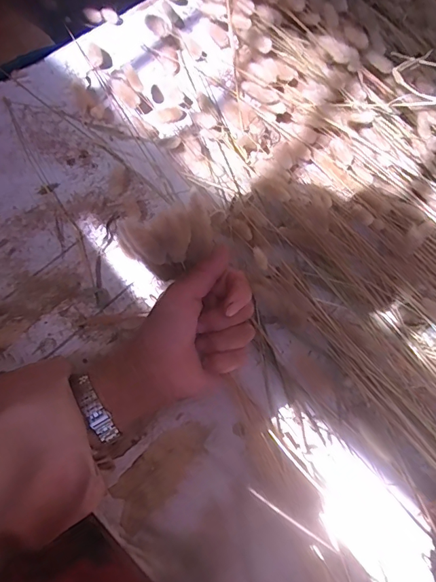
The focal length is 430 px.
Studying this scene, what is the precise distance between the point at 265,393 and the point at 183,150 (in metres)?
0.276

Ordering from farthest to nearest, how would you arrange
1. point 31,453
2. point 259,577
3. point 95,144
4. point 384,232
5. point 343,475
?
1. point 95,144
2. point 384,232
3. point 343,475
4. point 259,577
5. point 31,453

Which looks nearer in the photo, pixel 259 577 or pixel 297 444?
pixel 259 577

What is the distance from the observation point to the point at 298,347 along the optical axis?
0.388m

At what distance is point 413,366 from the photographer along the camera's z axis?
0.384 meters

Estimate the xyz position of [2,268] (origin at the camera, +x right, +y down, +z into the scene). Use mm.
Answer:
(-204, -21, 404)

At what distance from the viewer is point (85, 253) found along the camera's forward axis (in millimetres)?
418

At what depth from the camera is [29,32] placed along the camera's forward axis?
0.632 m

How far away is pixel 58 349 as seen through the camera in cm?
37.4

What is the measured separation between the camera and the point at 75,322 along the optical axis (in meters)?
0.383

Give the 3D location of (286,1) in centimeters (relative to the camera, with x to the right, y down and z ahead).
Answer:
(8.3, -34.8, 51.4)

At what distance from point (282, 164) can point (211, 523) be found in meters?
0.331

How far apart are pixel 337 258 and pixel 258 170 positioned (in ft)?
0.416

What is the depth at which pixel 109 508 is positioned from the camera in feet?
1.061

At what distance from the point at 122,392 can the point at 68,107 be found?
1.219 ft

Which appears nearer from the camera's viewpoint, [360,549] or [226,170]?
[360,549]

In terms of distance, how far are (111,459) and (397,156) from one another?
379 millimetres

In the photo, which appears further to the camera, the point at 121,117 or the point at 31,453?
the point at 121,117

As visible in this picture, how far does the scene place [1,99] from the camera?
50.8 centimetres

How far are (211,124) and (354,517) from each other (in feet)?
1.294

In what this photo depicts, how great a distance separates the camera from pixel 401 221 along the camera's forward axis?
16.93 inches

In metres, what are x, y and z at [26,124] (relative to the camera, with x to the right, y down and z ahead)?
(-0.222, -0.193, 0.496)

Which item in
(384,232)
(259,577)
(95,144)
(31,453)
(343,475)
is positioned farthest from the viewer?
(95,144)
